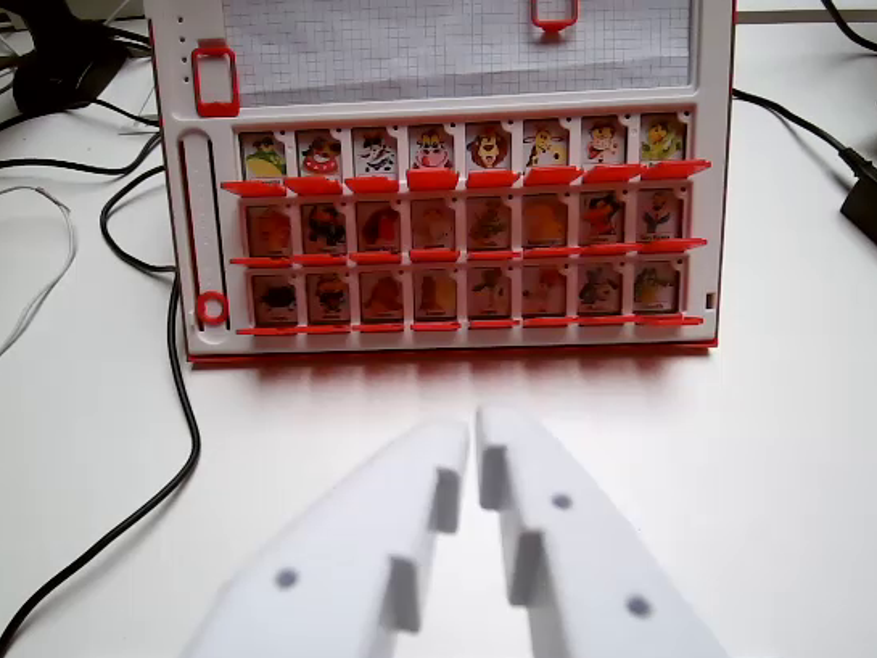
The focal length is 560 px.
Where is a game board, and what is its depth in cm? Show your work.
Pixel: (451, 177)
Endpoints: (168, 180), (724, 180)
Size in pixels = 724 − 168 = 556 px
Real size ≈ 30.3 cm
Distance = focal length × real size ÷ size in pixels = 560 × 30.3 ÷ 556 = 30.5 cm
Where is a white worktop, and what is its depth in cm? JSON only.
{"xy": [798, 483], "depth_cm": 27.2}
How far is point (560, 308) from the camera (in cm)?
32.3
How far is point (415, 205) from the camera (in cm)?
31.5
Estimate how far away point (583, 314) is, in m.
0.324
